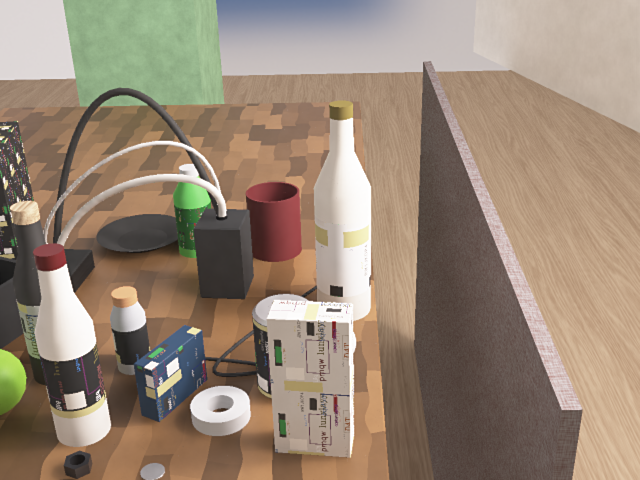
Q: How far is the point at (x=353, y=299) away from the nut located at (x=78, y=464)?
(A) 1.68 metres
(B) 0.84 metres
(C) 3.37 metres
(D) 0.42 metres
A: (D)
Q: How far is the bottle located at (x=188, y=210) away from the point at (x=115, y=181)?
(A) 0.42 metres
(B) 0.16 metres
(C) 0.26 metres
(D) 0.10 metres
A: (A)
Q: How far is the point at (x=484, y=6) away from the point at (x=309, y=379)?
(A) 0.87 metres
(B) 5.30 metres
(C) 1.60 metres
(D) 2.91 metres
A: (B)
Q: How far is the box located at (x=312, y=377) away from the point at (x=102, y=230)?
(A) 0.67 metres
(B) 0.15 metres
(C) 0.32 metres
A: (A)
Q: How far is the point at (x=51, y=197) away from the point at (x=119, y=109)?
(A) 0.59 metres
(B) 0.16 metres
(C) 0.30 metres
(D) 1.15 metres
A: (A)
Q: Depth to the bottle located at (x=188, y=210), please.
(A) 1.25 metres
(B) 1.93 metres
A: (A)
